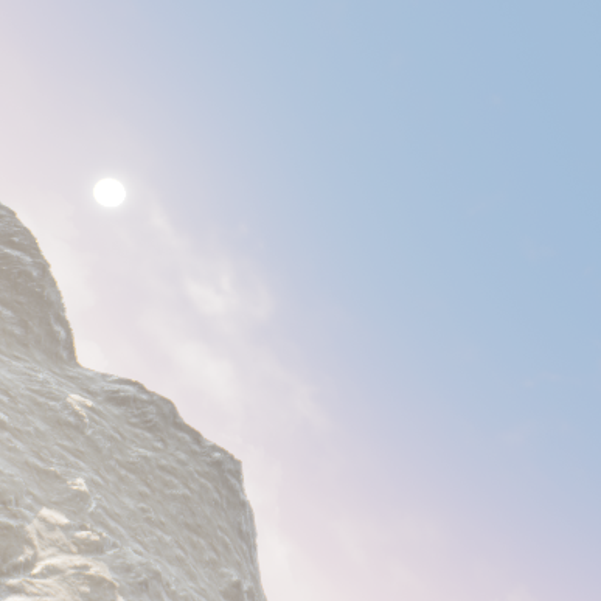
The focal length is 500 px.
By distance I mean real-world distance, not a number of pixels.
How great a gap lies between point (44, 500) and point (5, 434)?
11099mm

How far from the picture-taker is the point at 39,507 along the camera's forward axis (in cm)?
6156

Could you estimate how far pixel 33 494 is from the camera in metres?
62.2

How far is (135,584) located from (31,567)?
14.7m

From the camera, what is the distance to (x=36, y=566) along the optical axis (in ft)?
169

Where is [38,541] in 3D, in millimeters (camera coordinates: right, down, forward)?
(-25408, 23805, 54920)

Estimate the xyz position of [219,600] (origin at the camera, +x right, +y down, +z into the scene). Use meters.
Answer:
(-11.83, 47.83, 84.84)

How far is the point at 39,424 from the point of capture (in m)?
80.4

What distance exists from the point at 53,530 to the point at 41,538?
3.48 meters

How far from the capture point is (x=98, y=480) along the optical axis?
81445 millimetres

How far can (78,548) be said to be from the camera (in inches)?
2361

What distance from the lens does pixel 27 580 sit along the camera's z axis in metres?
47.8

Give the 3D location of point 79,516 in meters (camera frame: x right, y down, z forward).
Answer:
(-26.37, 26.47, 67.28)

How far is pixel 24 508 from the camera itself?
58.2 meters

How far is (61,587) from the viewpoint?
50921 millimetres
